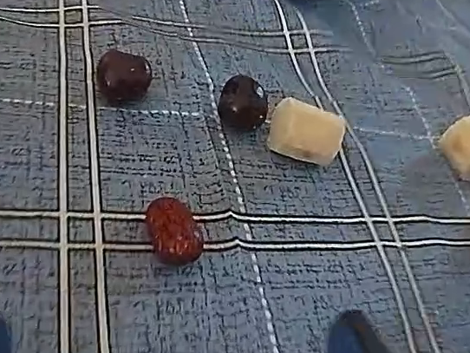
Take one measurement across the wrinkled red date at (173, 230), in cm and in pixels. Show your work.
True size ≈ 2.9 cm
Opposite edges: (163, 197), (183, 264)
Size in the image = √((183 - 163)² + (264 - 197)²) = 70 px
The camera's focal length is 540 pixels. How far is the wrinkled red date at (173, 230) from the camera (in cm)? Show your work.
Depth = focal length · true size / size in the image = 540 · 2.9 / 70 = 22.4 cm
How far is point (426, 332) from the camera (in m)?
0.224
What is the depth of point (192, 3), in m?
0.362
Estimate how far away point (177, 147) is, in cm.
26.6
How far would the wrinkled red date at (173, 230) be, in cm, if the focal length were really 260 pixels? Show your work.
Depth = focal length · true size / size in the image = 260 · 2.9 / 70 = 10.8 cm
